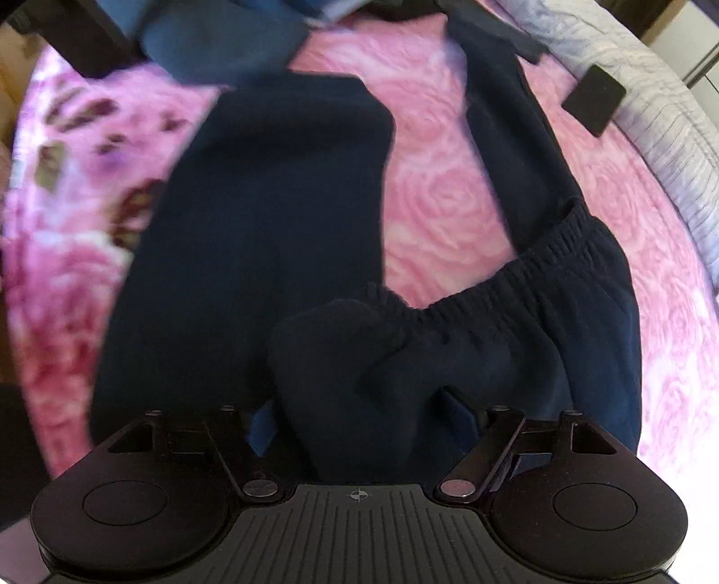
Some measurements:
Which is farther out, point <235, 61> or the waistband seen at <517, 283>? Point <235, 61>.
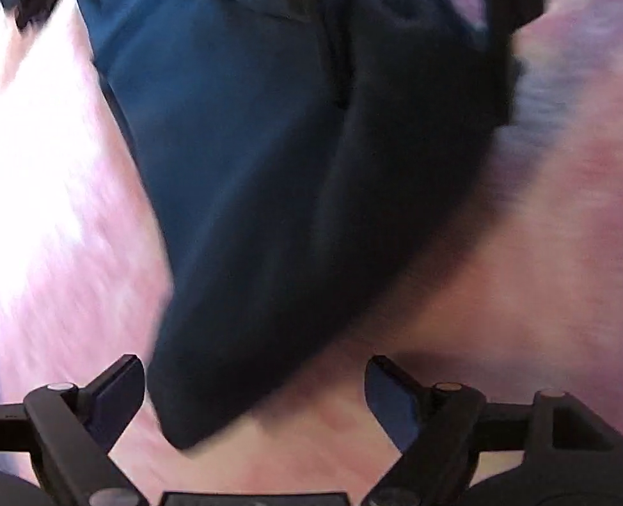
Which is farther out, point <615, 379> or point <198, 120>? Point <198, 120>.
